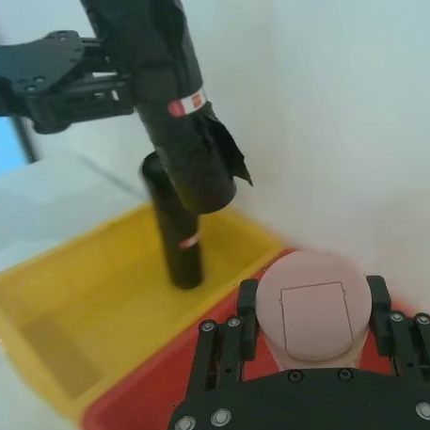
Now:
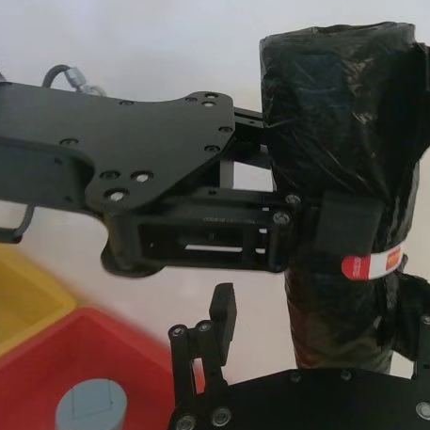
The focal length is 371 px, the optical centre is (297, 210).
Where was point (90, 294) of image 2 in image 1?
[297, 243]
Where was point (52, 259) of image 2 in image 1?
[260, 212]
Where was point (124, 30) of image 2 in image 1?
out of view
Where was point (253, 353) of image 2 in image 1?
out of view
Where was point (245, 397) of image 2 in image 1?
on the gripper
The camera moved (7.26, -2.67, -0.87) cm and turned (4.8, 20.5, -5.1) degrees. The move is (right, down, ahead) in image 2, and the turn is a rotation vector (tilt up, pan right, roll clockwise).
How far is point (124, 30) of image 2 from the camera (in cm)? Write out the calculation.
In image 1: out of view, so can't triangulate
Depth ≈ 28.2 cm
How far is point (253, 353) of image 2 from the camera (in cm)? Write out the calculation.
In image 1: out of view, so can't triangulate
Depth ≈ 34.7 cm
